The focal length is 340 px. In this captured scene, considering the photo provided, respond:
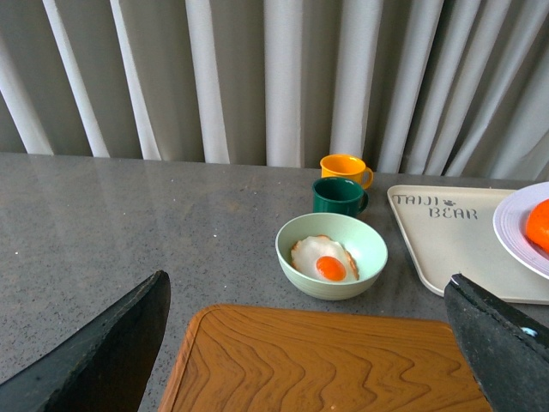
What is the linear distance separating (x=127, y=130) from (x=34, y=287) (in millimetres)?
409

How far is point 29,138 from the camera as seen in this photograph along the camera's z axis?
73.3 cm

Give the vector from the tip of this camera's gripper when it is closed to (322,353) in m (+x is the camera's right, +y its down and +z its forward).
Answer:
(0.038, 0.117, 0.232)

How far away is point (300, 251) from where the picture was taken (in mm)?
441

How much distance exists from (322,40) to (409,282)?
42.2cm

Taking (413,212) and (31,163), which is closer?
(413,212)

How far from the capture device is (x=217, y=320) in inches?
14.43

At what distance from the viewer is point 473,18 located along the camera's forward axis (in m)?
0.511

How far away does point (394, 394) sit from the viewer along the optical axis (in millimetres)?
300

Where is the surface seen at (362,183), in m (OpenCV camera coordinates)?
(0.157, -0.049, 0.606)

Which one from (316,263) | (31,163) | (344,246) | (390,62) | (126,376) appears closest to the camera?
(126,376)

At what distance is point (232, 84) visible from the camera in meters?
0.631

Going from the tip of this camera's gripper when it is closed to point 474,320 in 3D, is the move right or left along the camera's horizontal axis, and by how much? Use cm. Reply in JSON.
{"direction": "right", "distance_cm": 4.2}

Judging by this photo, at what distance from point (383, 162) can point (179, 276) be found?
47.2 centimetres

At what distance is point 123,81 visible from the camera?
676 mm

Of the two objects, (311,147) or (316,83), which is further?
(311,147)

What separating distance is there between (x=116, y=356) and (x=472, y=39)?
65.6cm

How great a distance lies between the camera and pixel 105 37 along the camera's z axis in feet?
2.048

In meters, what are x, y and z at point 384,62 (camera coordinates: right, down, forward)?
(0.194, -0.260, 0.595)

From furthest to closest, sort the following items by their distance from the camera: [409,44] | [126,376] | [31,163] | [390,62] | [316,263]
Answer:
[31,163], [390,62], [409,44], [316,263], [126,376]

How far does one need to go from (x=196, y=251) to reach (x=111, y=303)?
0.126m

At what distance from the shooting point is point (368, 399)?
11.65 inches

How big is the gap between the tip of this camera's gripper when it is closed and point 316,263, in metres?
0.328

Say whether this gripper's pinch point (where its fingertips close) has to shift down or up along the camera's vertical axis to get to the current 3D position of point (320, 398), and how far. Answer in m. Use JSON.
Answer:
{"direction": "down", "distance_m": 0.142}

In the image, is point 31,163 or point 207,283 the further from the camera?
point 31,163

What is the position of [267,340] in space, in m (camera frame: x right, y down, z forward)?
(-0.007, 0.131, 0.346)

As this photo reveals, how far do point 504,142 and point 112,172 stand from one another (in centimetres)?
77.5
